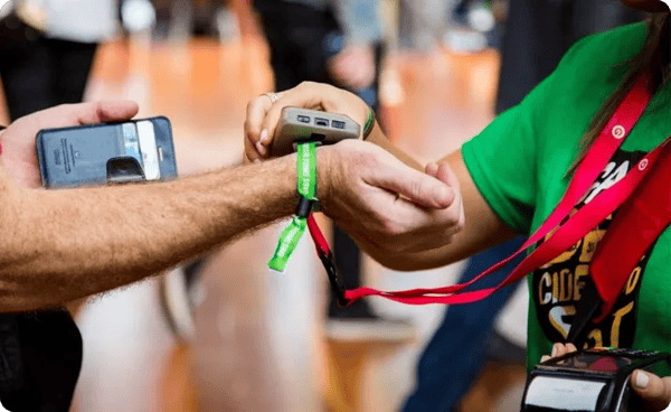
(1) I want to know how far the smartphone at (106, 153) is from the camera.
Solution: About 1.6 metres.
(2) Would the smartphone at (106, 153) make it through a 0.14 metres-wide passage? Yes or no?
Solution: Yes.
